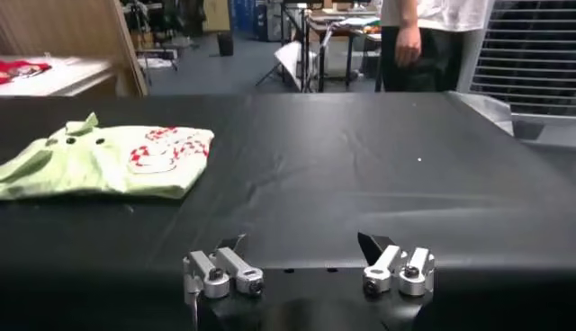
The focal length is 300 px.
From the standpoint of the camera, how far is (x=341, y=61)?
4.093 m

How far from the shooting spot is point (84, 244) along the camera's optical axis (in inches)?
13.55

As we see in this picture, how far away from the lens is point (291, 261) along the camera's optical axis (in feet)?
1.059

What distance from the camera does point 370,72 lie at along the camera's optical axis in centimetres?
392.3

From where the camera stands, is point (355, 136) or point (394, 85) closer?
point (355, 136)

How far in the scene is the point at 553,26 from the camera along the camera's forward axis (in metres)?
1.012

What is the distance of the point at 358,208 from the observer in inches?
15.51

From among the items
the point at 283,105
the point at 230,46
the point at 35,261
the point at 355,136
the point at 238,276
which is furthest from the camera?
the point at 230,46

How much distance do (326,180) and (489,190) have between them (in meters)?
0.232

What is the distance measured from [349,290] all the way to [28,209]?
0.457 meters

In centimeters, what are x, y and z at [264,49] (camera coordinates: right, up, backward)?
(-47.2, 220.8, -541.9)

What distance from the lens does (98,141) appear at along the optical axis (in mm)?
482

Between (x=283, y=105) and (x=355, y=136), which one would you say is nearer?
(x=355, y=136)

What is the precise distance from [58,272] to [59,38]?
161.4cm

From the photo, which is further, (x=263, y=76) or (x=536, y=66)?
(x=263, y=76)

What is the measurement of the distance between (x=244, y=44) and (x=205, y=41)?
93.5cm

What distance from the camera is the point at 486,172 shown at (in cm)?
45.9

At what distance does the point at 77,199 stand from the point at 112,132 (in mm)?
137

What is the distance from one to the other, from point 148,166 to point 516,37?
4.211 ft

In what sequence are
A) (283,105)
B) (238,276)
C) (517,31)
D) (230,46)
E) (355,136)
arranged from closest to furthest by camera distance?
(238,276), (355,136), (283,105), (517,31), (230,46)

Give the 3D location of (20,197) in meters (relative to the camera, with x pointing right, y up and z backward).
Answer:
(-0.377, -0.038, -0.410)

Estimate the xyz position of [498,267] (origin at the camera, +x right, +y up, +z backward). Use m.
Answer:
(0.222, -0.103, -0.312)

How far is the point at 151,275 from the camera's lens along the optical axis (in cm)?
30.9
